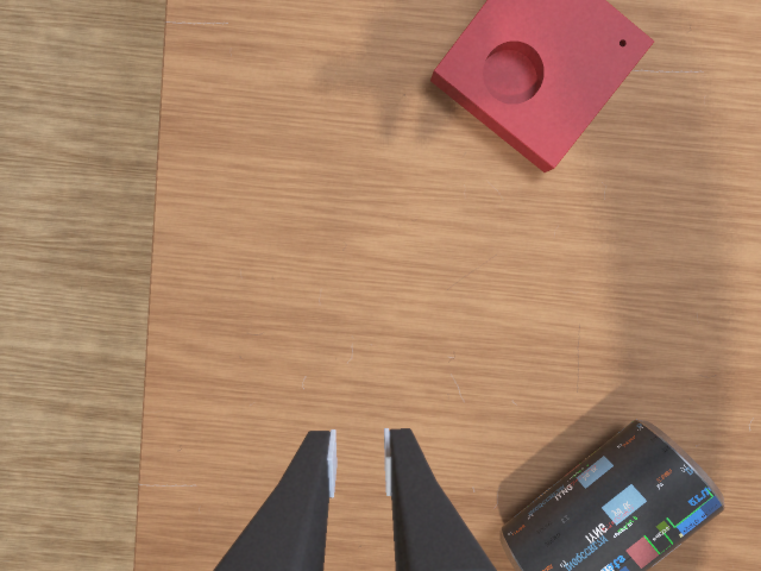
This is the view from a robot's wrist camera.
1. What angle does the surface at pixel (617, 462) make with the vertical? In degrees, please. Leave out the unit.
18
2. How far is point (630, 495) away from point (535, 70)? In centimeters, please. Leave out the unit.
26.4
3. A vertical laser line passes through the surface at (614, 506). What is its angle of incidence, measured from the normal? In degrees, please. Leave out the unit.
41
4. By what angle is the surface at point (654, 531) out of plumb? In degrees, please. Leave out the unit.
88
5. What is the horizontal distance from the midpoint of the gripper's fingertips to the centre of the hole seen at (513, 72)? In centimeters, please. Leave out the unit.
18.4
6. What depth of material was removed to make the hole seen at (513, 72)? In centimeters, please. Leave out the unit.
1.4
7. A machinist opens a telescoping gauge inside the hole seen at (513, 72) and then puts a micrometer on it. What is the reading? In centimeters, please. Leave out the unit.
3.8
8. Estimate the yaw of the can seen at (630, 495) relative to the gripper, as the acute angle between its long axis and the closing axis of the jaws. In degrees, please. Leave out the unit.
40
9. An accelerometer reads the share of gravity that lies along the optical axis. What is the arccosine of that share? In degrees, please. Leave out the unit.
5
